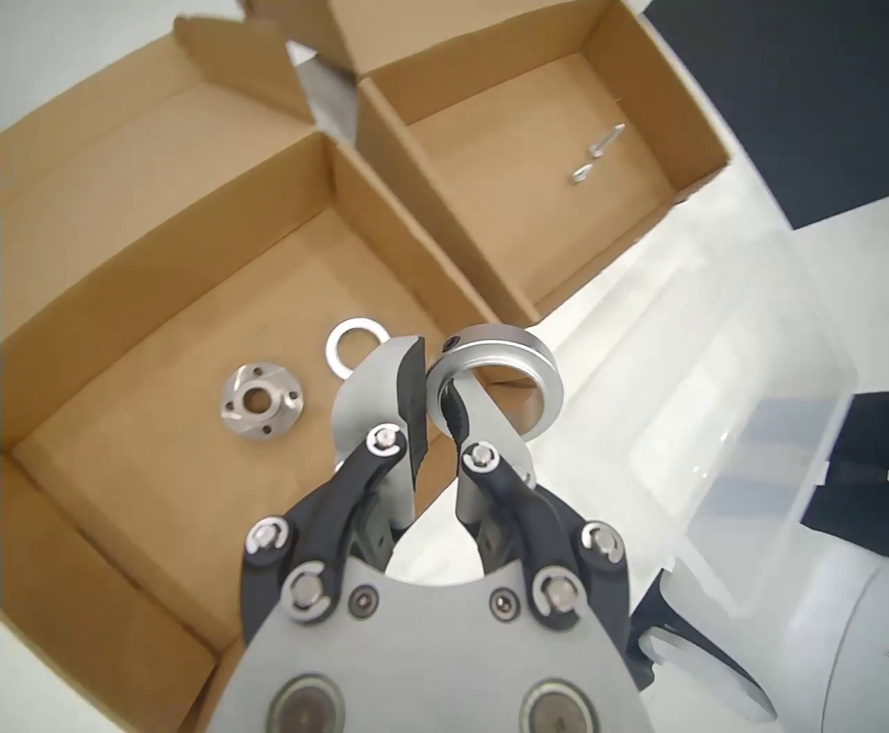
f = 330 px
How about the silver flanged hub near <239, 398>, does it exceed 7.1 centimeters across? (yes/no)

no

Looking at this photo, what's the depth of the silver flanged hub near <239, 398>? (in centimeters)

21.9 centimeters

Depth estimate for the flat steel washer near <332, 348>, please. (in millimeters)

248 millimeters

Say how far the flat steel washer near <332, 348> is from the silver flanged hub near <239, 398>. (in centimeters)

7.1 centimeters

